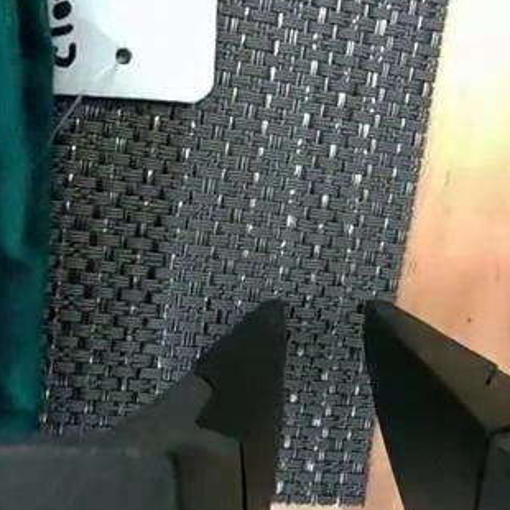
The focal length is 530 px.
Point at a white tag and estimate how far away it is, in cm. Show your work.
Position in the image: (134, 12)
Endpoints: (47, 14), (216, 16)
Size in pixels = sqrt((216 - 47)^2 + (16 - 14)^2) = 169 px
Actual size: about 3.2 cm
Depth = focal length * actual size / size in pixels = 530 * 3.2 / 169 = 10.0 cm
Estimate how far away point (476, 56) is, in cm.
12.0
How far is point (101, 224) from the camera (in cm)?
10.8
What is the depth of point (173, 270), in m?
0.11
